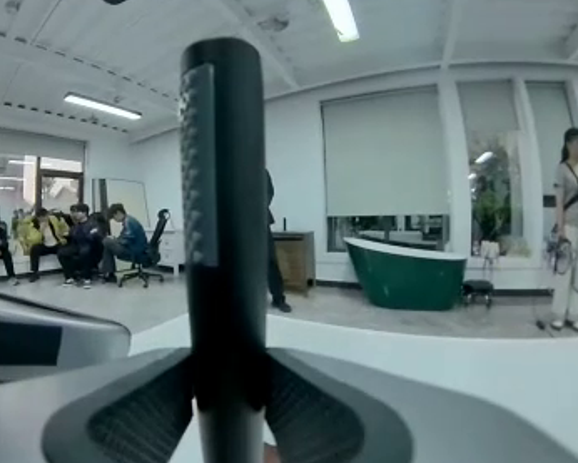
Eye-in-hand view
The photo places the point at (x=314, y=22) at a depth of 2.06 metres.
Seen from the camera, the point at (x=111, y=239) lies at a depth of 2.80 metres.
The camera is separated from the point at (x=349, y=233) by 3.28 metres.
Comparing the point at (x=258, y=34) and the point at (x=136, y=166), the more distant object is the point at (x=136, y=166).
The 3D distance between the point at (x=111, y=239) and the point at (x=349, y=233) comes to 3.15 metres.
The camera is separated from the point at (x=119, y=91) by 2.45 metres.
